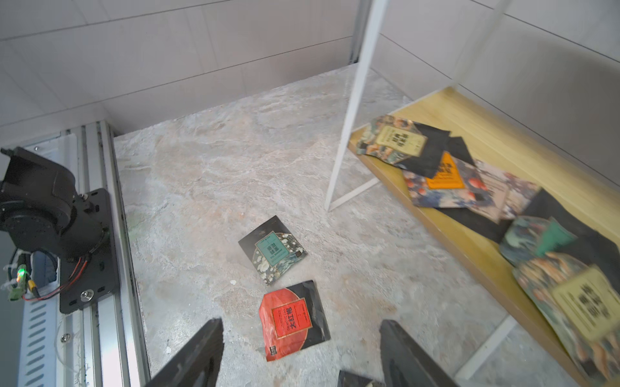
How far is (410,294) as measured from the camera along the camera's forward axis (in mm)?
332

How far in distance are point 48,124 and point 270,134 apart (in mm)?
490

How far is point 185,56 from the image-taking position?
0.522 metres

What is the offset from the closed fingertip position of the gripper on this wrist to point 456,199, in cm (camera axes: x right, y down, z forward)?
(15.4, -5.6, 12.0)

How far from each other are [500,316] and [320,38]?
73.1 centimetres

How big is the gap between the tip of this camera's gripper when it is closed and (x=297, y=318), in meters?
0.236

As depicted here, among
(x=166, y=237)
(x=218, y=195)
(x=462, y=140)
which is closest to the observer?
(x=462, y=140)

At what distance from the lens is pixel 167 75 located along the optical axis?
52.8 cm

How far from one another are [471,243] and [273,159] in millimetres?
374

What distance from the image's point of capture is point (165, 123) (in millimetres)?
530

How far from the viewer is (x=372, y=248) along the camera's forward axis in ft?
1.217

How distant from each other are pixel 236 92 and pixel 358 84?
1.743 feet

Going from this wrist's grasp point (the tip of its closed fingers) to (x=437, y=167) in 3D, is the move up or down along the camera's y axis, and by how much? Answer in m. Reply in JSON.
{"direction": "up", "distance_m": 0.088}

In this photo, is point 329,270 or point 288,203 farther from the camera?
point 288,203

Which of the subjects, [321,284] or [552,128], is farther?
[552,128]

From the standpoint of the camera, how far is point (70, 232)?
0.995ft

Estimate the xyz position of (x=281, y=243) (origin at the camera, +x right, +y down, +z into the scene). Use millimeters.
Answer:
(-32, 61, 369)

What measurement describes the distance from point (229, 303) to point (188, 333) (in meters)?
0.063

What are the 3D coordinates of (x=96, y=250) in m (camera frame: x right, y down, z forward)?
(-0.321, 0.065, 0.341)

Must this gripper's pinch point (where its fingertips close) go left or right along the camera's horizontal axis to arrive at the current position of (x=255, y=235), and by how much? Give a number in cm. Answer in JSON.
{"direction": "left", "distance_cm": 7.8}

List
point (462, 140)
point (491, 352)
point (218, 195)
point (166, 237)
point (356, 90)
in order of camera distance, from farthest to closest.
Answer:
point (218, 195) > point (166, 237) > point (491, 352) > point (462, 140) > point (356, 90)

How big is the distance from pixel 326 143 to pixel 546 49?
0.397 meters

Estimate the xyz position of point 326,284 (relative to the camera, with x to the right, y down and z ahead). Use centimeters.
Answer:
(4.1, 11.5, 34.0)

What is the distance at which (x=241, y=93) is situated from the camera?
2.127ft

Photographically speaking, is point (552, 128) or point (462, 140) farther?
point (552, 128)

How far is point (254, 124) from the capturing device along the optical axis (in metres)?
0.534

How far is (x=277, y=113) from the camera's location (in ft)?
1.834
